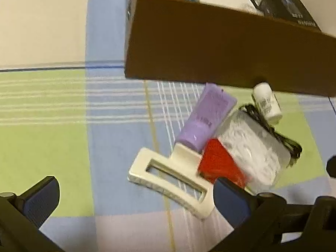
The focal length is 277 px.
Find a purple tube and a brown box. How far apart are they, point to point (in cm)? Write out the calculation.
Purple tube: at (207, 115), depth ≈ 28.8 cm
Brown box: at (240, 56), depth ≈ 28.8 cm
Difference in the image plane ≈ 7.7 cm
Depth difference = 28.8 − 28.8 = 0.0 cm
Total distance = √(difference in the image plane² + depth difference²) = √(7.7² + 0.0²) = 7.7 cm
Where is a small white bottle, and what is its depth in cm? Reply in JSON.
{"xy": [265, 102], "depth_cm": 31.1}
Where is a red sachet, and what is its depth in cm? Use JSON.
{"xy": [218, 161], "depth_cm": 24.4}
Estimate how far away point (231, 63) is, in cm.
30.0
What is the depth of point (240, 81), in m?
0.33
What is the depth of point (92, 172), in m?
0.26
